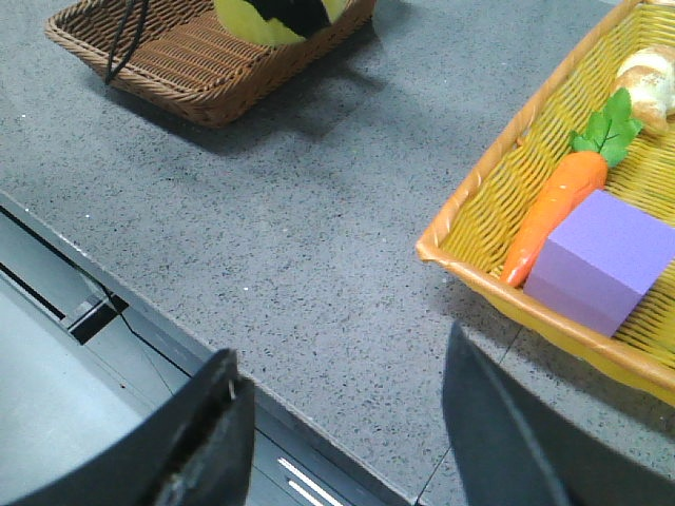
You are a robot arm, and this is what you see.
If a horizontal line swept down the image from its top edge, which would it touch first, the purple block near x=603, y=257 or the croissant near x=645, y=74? the croissant
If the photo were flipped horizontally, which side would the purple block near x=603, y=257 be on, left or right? left
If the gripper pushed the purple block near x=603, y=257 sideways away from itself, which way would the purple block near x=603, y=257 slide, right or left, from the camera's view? right
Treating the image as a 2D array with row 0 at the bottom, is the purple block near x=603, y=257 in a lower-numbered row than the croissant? yes
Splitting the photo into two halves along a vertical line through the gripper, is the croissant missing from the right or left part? left
